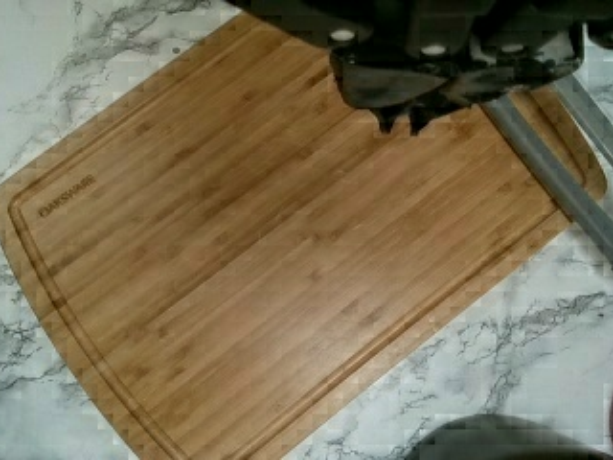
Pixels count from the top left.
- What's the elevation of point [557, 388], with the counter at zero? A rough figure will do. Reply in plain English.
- It's 0 centimeters up.
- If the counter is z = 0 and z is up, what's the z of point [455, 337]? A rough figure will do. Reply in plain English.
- It's 0 centimeters up.
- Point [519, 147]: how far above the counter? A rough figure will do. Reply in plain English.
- It's 3 centimeters up.
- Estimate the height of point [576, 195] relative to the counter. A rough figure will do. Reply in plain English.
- Its height is 3 centimeters.
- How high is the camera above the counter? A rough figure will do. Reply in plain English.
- The camera is at 46 centimeters.
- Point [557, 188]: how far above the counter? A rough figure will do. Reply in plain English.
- It's 3 centimeters up.
